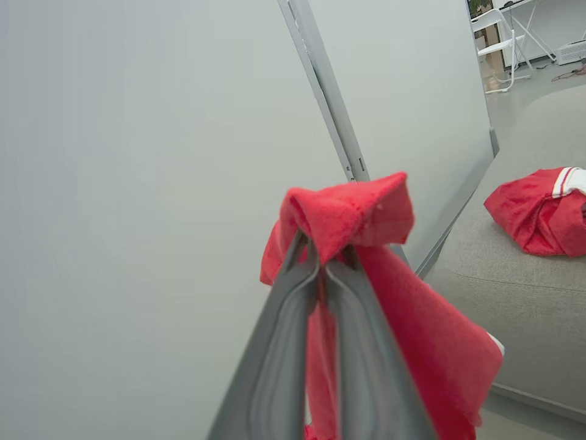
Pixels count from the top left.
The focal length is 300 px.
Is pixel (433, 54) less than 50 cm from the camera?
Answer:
no
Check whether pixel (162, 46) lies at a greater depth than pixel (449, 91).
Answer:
no
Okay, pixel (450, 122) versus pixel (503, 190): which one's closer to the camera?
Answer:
pixel (503, 190)
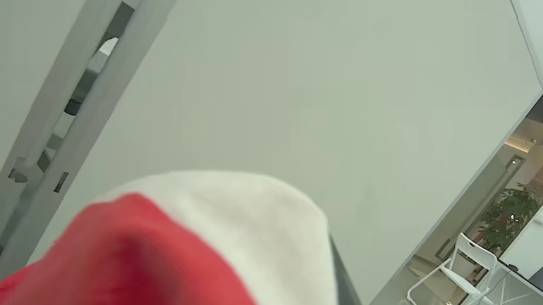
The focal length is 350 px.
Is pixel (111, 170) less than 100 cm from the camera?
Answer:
yes
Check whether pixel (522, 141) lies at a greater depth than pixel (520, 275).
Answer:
yes
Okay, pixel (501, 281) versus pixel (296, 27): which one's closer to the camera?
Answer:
pixel (296, 27)
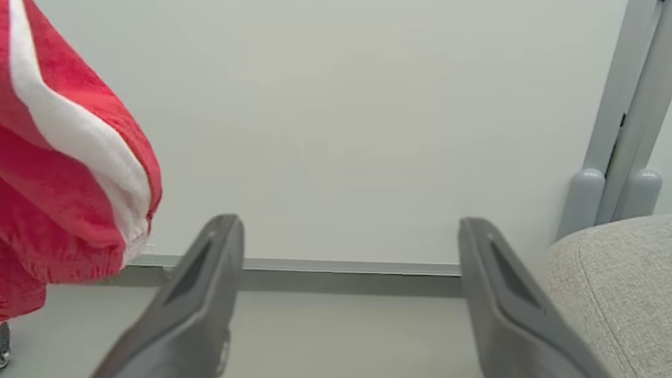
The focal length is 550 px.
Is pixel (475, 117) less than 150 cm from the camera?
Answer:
yes
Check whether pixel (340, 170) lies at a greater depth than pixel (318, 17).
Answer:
yes
